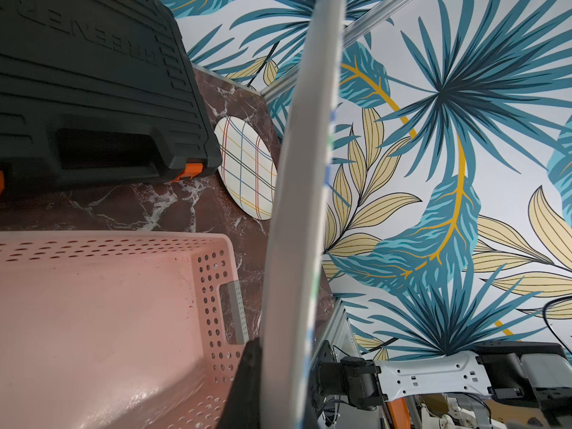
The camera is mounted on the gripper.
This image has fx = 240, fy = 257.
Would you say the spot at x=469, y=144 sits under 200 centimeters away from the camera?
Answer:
Yes.
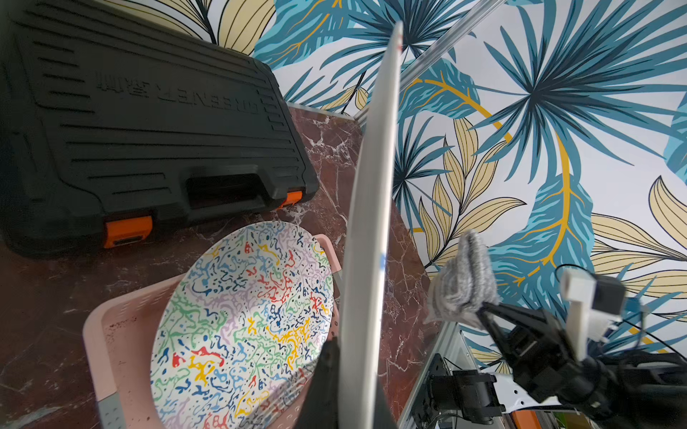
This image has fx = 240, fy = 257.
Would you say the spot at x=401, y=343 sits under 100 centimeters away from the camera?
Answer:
Yes.
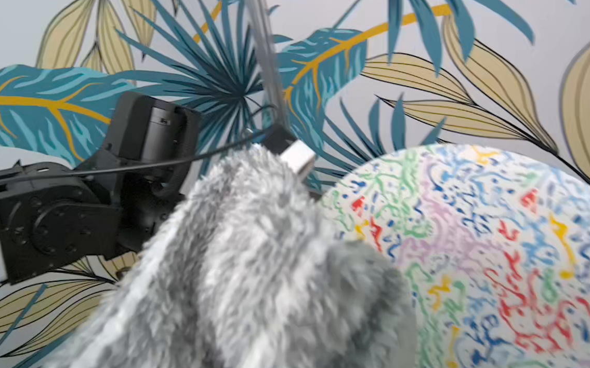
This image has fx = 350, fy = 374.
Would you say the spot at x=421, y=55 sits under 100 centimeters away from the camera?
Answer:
Yes.
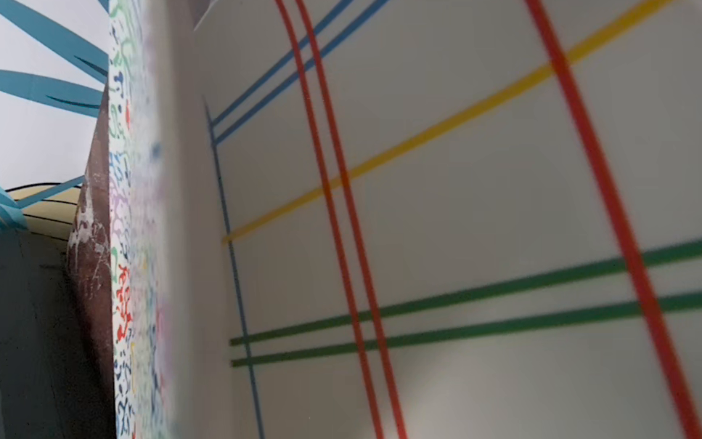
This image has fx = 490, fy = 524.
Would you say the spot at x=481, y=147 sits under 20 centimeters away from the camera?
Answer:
Yes.
